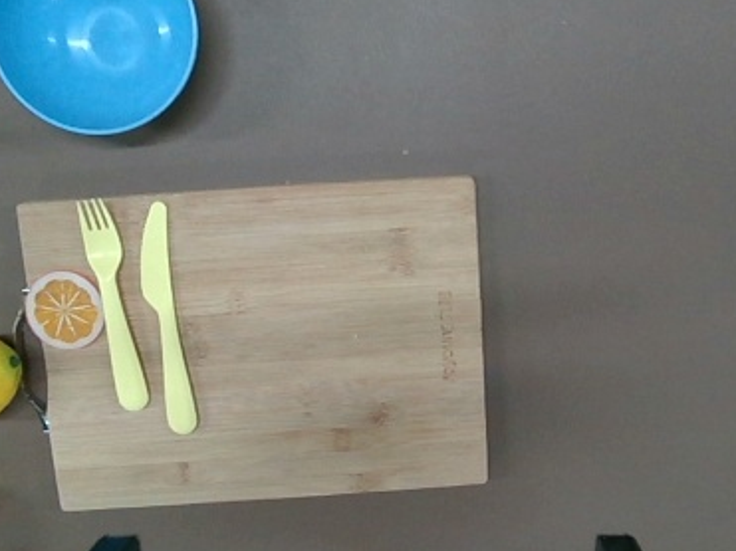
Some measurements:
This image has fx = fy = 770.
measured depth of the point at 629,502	61 centimeters
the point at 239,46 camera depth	56 centimeters
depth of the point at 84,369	59 centimeters
